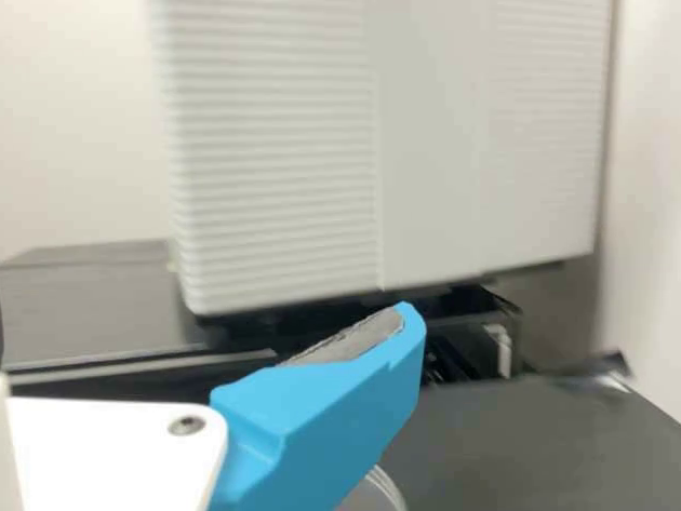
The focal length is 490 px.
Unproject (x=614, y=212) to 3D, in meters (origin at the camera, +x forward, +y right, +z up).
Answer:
(0.415, 0.232, 0.037)

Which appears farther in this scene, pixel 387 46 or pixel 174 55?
pixel 387 46

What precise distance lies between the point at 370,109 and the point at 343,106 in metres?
0.02

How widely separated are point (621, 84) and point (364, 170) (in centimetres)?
23.0

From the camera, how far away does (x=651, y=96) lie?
1.201 feet

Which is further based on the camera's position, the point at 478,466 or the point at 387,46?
the point at 387,46

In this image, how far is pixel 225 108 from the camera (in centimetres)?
28.3

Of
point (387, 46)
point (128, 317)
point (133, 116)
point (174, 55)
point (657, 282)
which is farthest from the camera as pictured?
point (133, 116)

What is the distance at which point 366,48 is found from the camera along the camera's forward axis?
0.30m

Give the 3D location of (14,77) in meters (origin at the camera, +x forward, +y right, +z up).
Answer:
(0.988, -0.660, 0.361)

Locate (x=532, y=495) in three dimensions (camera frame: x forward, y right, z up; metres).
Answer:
(0.189, 0.074, -0.093)

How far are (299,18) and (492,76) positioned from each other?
13.7cm

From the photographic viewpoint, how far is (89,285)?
0.60 metres

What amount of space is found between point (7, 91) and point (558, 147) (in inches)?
42.39

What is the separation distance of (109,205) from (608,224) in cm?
97.8

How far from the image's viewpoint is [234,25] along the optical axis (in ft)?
0.91

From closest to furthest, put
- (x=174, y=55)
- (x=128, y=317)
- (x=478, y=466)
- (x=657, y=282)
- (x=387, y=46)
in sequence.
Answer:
(x=478, y=466) < (x=174, y=55) < (x=387, y=46) < (x=657, y=282) < (x=128, y=317)

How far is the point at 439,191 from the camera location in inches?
13.37

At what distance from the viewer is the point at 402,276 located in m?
0.34

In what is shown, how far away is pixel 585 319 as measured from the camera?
46.9 cm

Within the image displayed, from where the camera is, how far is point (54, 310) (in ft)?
1.64

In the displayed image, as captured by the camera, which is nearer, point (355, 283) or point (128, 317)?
point (355, 283)

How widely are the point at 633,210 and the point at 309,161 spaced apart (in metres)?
0.28
